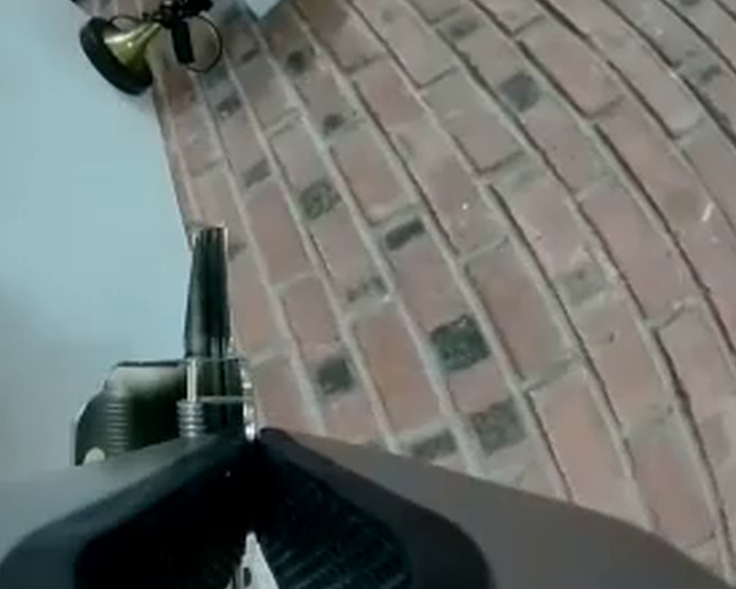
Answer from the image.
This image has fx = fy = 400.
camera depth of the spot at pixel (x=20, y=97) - 25.8 centimetres
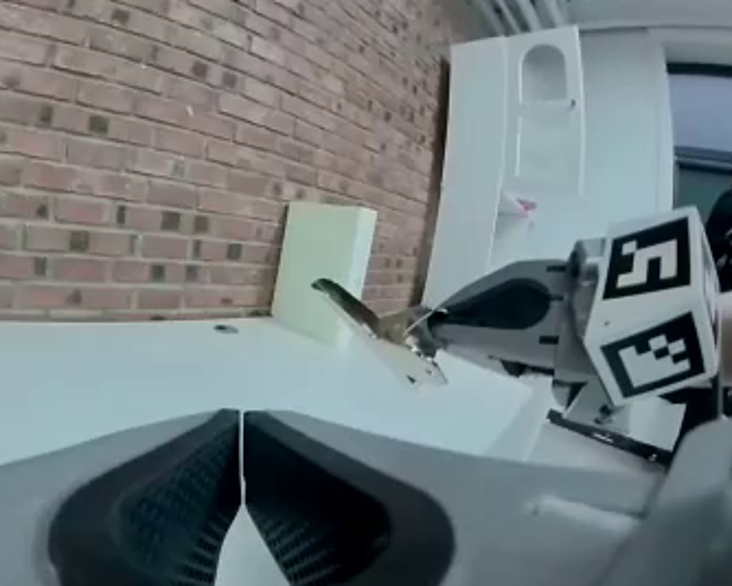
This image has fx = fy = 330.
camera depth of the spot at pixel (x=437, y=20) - 136.4 centimetres
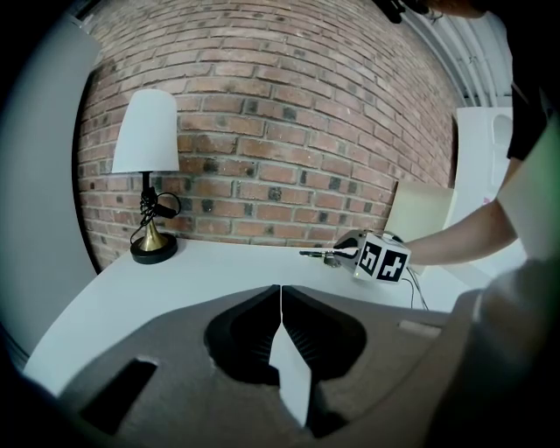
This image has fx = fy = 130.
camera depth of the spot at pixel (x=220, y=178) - 34.0 centimetres
